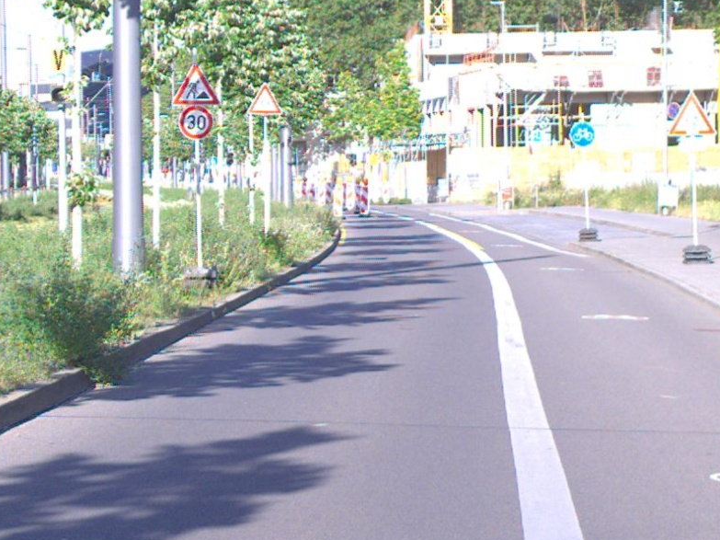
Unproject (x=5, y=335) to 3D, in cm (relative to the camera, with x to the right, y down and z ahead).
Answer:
(-244, 45, 2165)

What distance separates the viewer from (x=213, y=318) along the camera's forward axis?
3045 centimetres

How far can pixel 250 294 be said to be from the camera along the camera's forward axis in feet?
117

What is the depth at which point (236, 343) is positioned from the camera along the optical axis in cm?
2787

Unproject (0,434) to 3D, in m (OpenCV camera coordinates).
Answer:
(-2.00, 0.91, 17.49)

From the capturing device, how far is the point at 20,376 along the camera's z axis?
20545mm

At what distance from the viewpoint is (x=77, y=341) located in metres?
22.1

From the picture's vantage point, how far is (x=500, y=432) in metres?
19.1

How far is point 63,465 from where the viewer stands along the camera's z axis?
16348 millimetres

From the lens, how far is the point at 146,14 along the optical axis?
3753 cm

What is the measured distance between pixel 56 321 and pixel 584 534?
9020mm

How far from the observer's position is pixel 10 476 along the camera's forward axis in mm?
15672

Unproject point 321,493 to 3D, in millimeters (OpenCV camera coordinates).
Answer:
(-188, 1070, 15196)

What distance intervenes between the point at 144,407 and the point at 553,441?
3204 millimetres

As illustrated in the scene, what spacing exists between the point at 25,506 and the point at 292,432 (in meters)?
4.40
